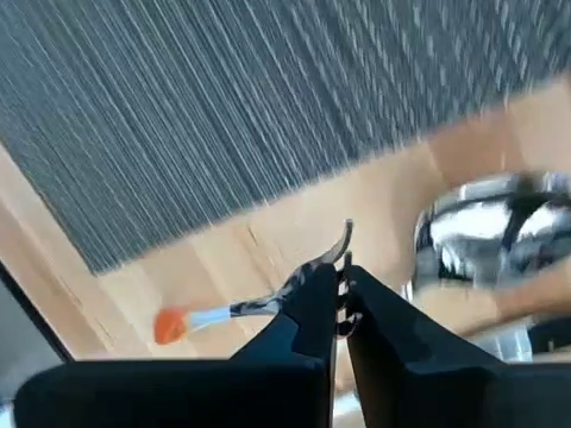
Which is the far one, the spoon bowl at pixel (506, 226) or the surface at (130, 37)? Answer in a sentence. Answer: Ranking the spoon bowl at pixel (506, 226) and the surface at (130, 37) by depth, the farther comes out as the surface at (130, 37).
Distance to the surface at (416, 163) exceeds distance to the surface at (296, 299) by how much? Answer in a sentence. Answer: From the viewpoint, the surface at (416, 163) is farther than the surface at (296, 299) by approximately 5.9 centimetres.
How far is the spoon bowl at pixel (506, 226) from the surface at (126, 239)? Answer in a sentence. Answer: The straight-line distance between the spoon bowl at pixel (506, 226) and the surface at (126, 239) is 19.4 centimetres.
